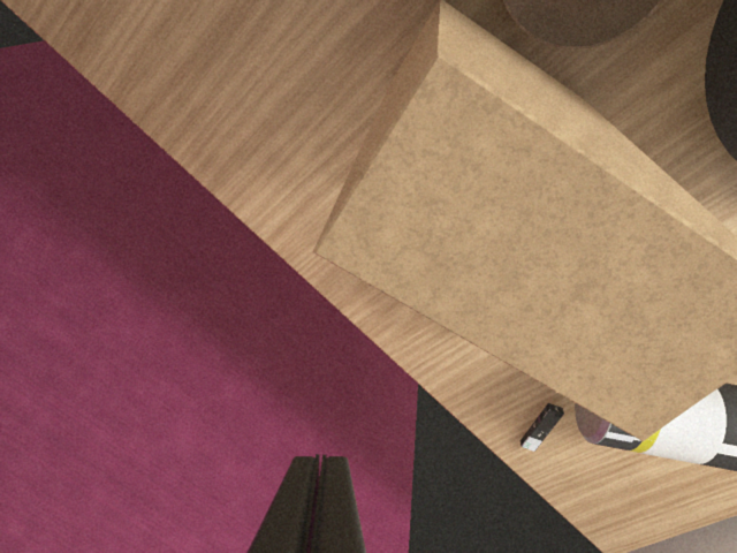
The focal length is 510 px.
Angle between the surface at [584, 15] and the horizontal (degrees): 45
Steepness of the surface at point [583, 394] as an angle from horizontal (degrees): 0
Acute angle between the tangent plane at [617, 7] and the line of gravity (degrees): 39
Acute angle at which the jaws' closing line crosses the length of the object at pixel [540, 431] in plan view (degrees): 72
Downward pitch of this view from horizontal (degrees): 58
